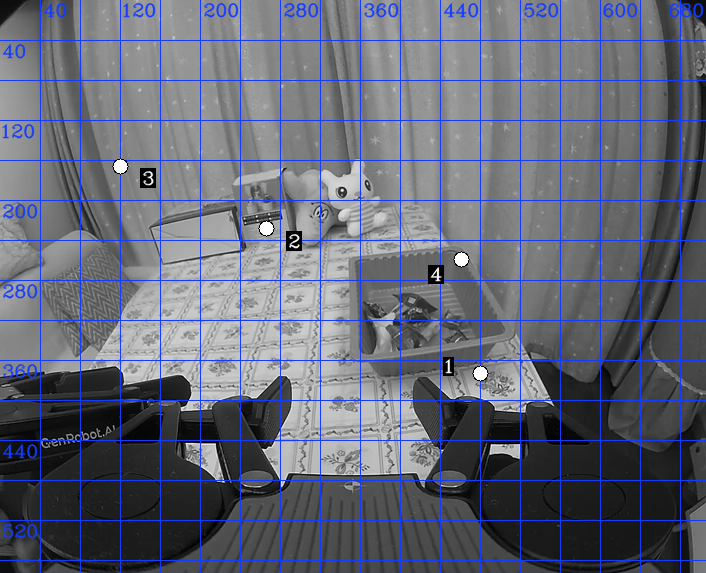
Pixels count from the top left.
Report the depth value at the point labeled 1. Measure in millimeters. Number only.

428

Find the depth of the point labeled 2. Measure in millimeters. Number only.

855

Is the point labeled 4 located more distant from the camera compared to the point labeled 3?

no

